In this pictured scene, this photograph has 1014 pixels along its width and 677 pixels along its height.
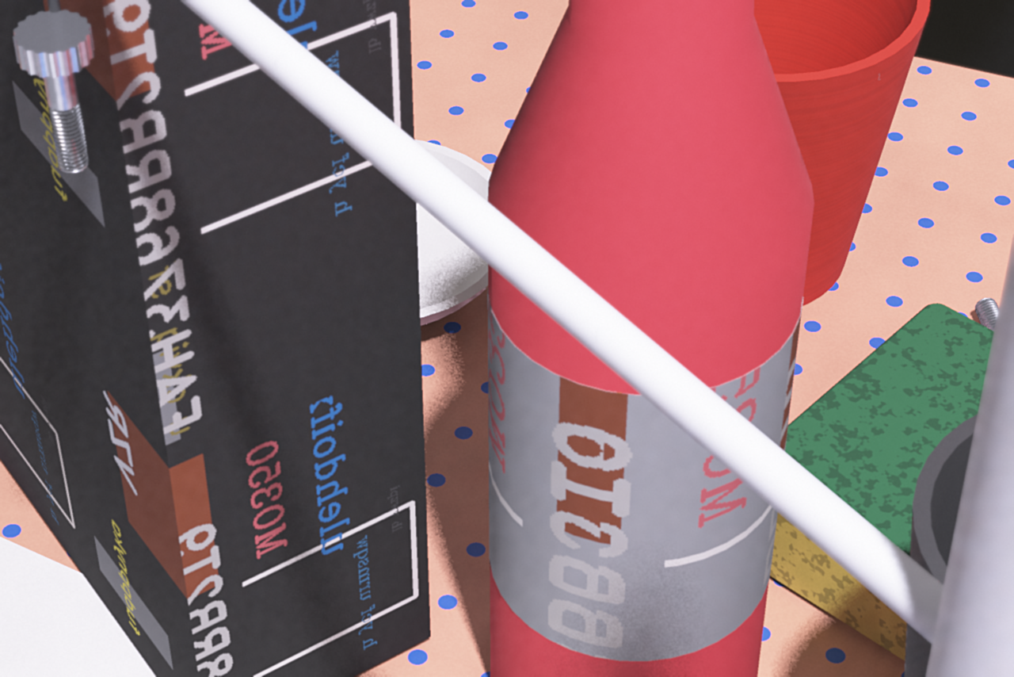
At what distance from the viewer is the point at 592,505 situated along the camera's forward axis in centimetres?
43.1

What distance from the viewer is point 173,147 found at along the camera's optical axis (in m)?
0.385

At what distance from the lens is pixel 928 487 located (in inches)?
15.47

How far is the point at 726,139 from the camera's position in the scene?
1.265 ft

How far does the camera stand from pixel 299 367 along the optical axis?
1.430 feet

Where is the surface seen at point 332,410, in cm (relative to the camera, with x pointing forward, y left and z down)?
(44.9, 3.5, 1.4)

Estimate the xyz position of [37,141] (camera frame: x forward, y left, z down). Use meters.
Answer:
(0.421, 0.087, -0.037)

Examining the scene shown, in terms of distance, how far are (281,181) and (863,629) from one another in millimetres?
188

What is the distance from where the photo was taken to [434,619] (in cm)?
52.0

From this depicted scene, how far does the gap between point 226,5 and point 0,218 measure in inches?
6.55

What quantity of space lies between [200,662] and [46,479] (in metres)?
0.075

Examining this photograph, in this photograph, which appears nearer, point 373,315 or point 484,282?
point 373,315

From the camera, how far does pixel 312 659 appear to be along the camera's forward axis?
0.493 metres

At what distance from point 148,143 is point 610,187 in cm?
7.9

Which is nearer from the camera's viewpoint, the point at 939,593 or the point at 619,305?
the point at 939,593

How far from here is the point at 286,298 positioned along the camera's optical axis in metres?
0.423

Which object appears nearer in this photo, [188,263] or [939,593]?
[939,593]
